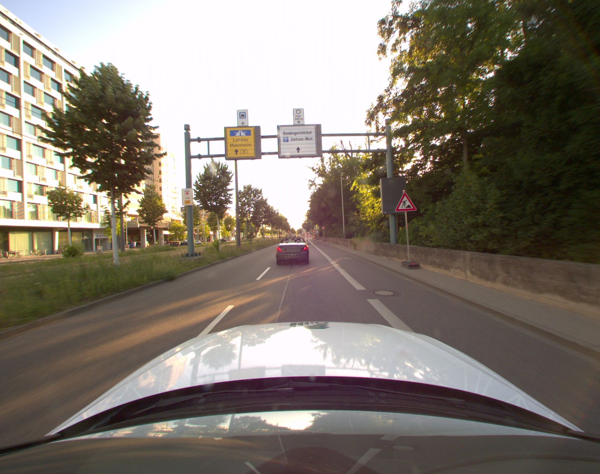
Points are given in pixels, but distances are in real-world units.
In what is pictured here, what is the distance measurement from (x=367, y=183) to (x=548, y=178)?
34.4ft

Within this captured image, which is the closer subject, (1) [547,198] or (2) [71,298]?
(2) [71,298]

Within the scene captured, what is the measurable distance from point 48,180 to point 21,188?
367cm

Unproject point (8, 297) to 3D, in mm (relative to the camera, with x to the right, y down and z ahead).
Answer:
(-6440, 1315, 5469)

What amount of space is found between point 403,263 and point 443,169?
246 inches

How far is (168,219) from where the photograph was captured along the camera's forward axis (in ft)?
263

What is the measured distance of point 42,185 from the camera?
36.0m

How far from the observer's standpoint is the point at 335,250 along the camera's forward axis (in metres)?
21.6

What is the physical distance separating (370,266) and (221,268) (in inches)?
271

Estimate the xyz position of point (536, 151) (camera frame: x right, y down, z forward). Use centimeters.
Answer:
(600, -215, 585)

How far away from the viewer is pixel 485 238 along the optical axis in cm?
708

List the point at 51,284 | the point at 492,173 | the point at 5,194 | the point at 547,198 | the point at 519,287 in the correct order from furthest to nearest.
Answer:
1. the point at 5,194
2. the point at 492,173
3. the point at 51,284
4. the point at 547,198
5. the point at 519,287

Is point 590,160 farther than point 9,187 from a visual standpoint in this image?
No

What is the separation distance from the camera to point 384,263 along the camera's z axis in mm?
10728

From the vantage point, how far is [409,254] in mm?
9775

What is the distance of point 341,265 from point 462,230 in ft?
16.8

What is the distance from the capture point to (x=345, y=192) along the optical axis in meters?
29.7

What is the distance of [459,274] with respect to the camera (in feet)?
21.9

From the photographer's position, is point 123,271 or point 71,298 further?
point 123,271

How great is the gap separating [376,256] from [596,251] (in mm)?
9305

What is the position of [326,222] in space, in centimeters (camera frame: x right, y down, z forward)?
(549, -289, 4965)

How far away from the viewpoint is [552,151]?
233 inches

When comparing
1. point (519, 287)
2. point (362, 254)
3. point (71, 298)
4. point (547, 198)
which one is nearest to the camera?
point (519, 287)
